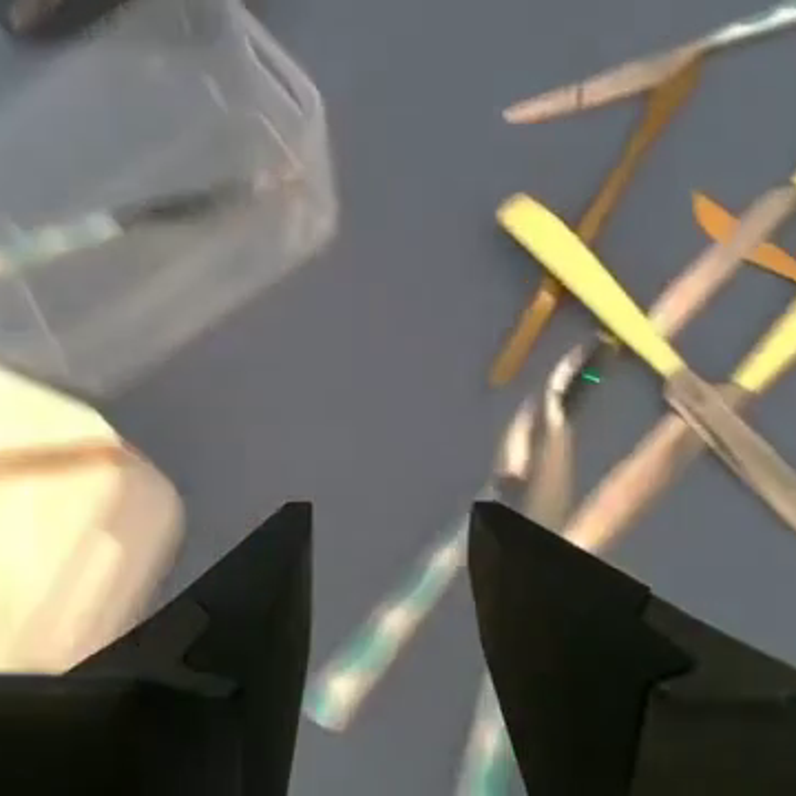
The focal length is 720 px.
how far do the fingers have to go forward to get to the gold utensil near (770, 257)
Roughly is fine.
approximately 23 cm

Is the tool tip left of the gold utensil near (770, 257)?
yes

